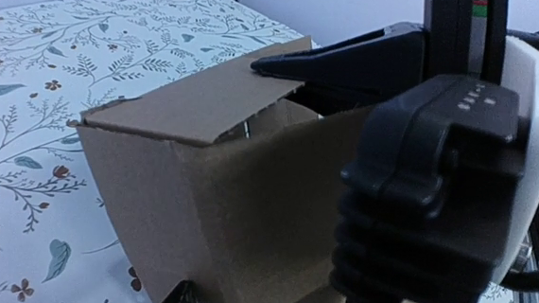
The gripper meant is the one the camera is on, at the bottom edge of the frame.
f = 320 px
**In the wrist camera's image, what's the vertical gap between the cardboard at x=215, y=170 and the gripper's pointing direction (cm)? Format: JSON Count down as positive.**
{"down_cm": -4.9}

**Am I to the right of the cardboard at x=215, y=170, meaning I should slide left? Format: JSON**
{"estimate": true}

**Depth of the cardboard at x=215, y=170 from the viewer (cm)? Format: JSON**
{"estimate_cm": 7.0}

